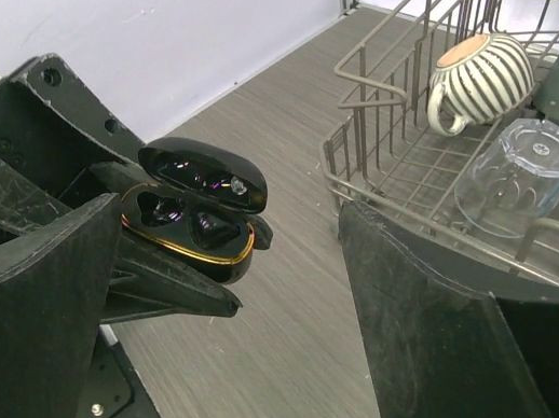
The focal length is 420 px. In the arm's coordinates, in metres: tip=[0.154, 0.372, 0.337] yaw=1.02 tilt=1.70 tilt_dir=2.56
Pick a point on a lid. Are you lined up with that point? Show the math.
Lid: at (192, 165)
Where the gripper would land if it went straight down: (233, 225)
Offset right in the image ~ -0.011 m
Offset up in the image ~ 0.018 m
Image right, in the arm's axes = (cos(yaw), sin(yaw)) = (cos(1.02), sin(1.02)) = (0.523, 0.852)
Image up, in the arm's axes = (-sin(yaw), cos(yaw)) = (-0.852, 0.523)
Move = offset right * image right + offset up * image up = -0.011 * (0.523, 0.852) + 0.018 * (-0.852, 0.523) = (-0.021, 0.000) m
Target = tip + move = (0.154, 0.372) + (-0.021, 0.000) = (0.133, 0.372) m
Length of the move = sqrt((-0.021)**2 + 0.000**2) = 0.021 m
Lined up (within 0.02 m)? 0.021 >= 0.02, so no
